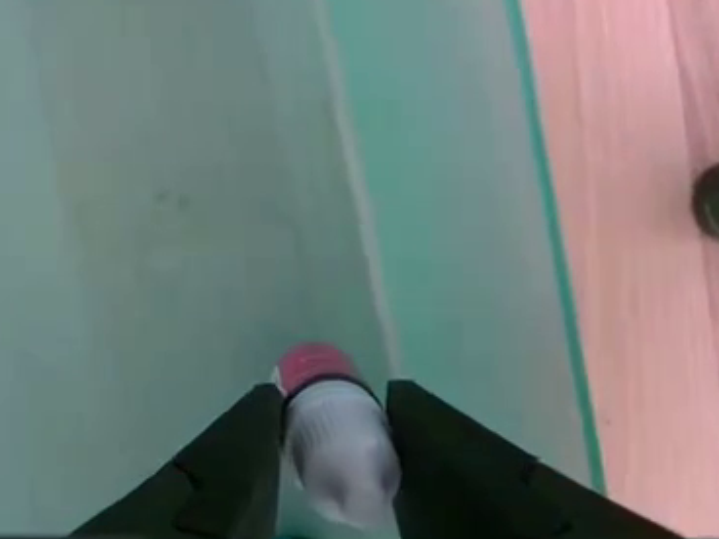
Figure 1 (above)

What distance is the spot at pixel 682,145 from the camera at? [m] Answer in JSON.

{"result_m": 0.164}

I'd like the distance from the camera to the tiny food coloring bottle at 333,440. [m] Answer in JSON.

{"result_m": 0.088}

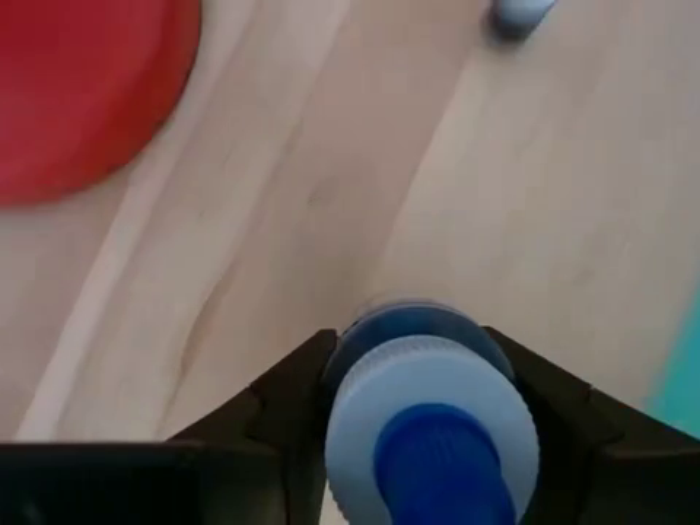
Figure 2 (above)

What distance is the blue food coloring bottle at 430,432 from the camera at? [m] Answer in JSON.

{"result_m": 0.059}

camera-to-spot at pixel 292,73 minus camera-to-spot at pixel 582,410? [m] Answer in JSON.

{"result_m": 0.117}

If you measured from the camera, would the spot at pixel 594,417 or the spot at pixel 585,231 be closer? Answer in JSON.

{"result": "spot at pixel 594,417"}

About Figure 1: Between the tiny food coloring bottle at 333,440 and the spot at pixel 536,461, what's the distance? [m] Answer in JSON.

{"result_m": 0.027}

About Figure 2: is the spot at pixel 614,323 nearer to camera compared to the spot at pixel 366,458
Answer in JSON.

{"result": false}

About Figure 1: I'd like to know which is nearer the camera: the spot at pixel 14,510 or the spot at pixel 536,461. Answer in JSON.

{"result": "spot at pixel 536,461"}

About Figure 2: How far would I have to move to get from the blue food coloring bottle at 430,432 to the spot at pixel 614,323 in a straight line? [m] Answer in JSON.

{"result_m": 0.152}

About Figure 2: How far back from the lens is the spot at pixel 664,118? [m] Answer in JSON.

{"result_m": 0.185}

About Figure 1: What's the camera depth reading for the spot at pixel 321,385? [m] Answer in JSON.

{"result_m": 0.099}

